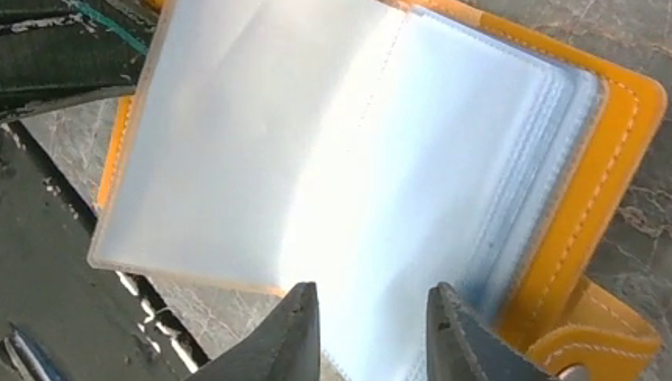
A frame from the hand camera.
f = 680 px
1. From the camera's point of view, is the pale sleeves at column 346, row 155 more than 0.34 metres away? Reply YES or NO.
NO
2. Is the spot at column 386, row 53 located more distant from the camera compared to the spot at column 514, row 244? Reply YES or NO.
YES
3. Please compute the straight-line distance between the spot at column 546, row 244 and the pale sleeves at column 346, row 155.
Estimated: 0.063 metres.
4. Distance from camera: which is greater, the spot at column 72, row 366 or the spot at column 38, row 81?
My answer is the spot at column 72, row 366.
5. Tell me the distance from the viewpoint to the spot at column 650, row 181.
Approximately 0.160 metres.
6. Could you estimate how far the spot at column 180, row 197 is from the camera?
It's roughly 0.187 metres from the lens.
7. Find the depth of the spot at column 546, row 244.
Around 0.138 metres.
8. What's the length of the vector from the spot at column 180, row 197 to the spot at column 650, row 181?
About 0.122 metres apart.
